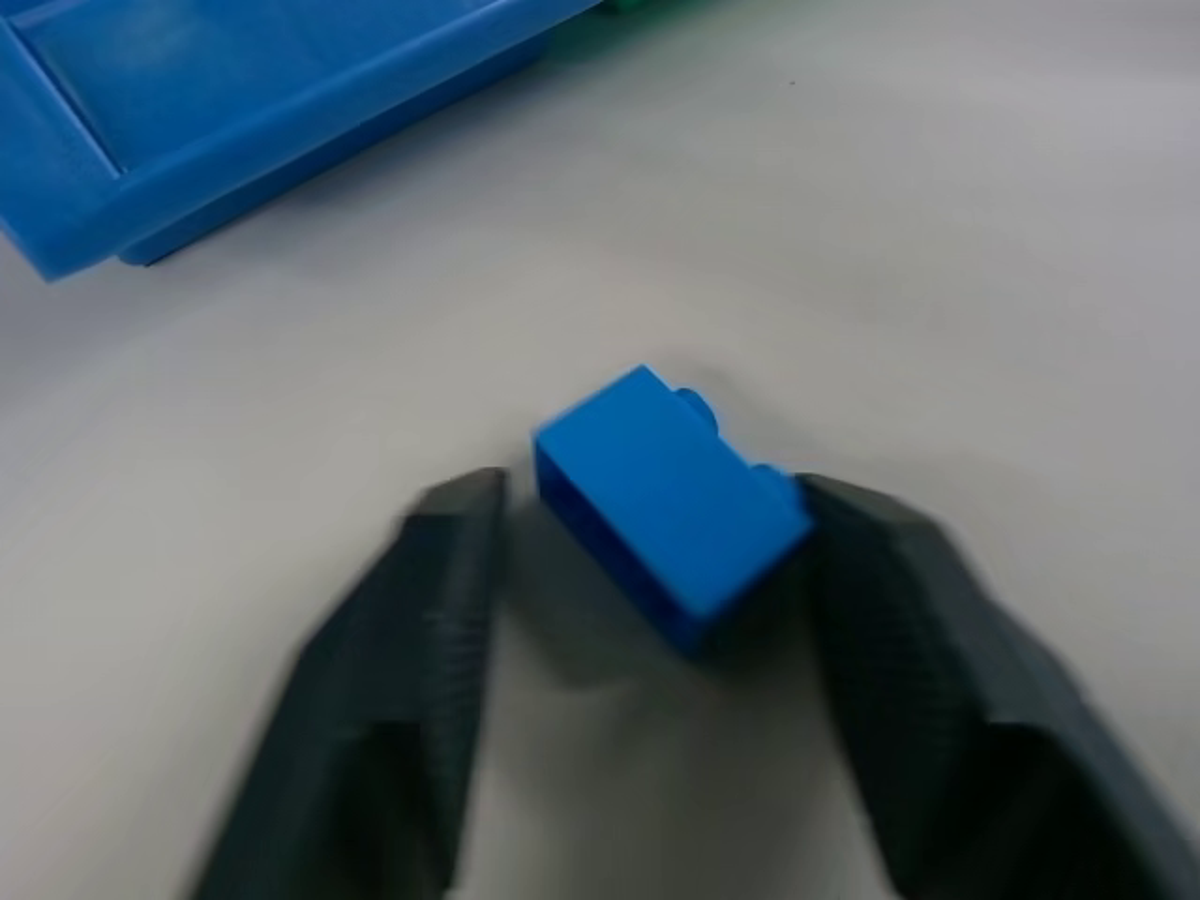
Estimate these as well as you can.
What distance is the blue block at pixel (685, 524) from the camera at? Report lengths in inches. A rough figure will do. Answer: 4 in
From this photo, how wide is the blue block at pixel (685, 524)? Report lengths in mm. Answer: 23 mm
